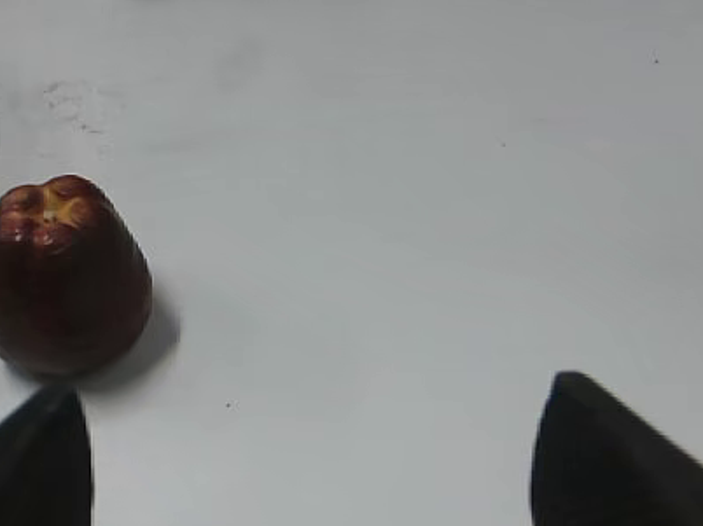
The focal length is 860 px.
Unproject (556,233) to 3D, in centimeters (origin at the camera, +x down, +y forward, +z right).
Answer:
(-1.5, 42.6, 10.1)

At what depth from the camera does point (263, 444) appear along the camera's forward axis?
35.7 cm

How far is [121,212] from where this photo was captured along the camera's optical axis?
0.434m

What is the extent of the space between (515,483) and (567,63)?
0.865 feet

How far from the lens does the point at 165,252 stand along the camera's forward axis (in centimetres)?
41.8

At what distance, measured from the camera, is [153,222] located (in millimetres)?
430

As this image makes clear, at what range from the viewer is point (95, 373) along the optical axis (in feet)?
1.236

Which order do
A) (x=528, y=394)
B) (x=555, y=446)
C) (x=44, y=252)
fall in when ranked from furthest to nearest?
(x=528, y=394), (x=44, y=252), (x=555, y=446)

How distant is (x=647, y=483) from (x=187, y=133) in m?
0.408

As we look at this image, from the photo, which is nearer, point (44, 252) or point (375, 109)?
point (44, 252)

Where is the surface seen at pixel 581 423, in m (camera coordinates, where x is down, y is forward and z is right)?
(0.019, 0.104, 0.028)

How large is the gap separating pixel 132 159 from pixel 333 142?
4.26 inches

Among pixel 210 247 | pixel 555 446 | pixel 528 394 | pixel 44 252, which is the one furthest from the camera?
pixel 210 247

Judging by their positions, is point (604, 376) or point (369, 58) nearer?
point (604, 376)

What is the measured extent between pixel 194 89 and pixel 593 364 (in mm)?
266

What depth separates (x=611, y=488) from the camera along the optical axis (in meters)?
0.097

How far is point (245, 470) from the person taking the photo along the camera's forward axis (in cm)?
35.0

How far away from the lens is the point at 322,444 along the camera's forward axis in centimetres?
35.7

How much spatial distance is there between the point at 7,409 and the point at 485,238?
23.3 cm

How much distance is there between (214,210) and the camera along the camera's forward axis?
0.435 metres

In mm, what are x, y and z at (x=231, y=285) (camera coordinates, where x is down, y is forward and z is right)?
(11, 406, -57)

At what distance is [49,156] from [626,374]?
311 millimetres

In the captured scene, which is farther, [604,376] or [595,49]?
[595,49]
